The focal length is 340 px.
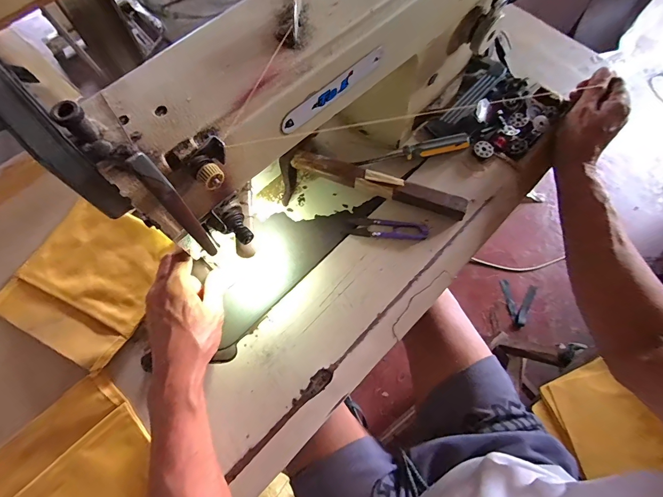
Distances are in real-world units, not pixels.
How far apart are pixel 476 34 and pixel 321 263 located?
0.295 meters

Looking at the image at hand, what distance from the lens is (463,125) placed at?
45.6 cm

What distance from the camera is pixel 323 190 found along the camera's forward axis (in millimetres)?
444

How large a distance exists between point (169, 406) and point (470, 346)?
1.454 feet

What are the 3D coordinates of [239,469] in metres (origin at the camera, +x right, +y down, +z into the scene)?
(-0.089, 0.213, 0.332)

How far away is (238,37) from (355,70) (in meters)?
0.090

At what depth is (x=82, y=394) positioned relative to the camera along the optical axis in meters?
0.362

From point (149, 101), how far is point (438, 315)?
1.629 feet

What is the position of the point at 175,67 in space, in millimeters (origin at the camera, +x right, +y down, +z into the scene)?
(-100, -116, 221)

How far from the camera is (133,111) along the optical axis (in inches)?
8.33

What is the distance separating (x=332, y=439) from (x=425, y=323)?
0.228 metres

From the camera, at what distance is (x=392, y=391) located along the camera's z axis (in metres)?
1.079

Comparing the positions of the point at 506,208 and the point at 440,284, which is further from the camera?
the point at 506,208

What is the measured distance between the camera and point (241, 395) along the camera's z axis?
0.358 m

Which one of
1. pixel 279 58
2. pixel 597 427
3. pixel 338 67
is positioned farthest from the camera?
pixel 597 427

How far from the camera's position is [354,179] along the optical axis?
426mm

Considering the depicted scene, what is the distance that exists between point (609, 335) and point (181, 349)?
0.454 metres

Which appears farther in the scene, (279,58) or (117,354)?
(117,354)

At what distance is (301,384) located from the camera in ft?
1.186

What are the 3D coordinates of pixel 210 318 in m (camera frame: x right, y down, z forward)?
(-0.117, 0.068, 0.334)

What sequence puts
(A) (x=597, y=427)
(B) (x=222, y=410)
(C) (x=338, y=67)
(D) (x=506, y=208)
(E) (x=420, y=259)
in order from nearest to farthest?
(C) (x=338, y=67) → (B) (x=222, y=410) → (E) (x=420, y=259) → (D) (x=506, y=208) → (A) (x=597, y=427)

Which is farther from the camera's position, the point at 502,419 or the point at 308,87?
the point at 502,419

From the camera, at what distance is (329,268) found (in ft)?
1.318
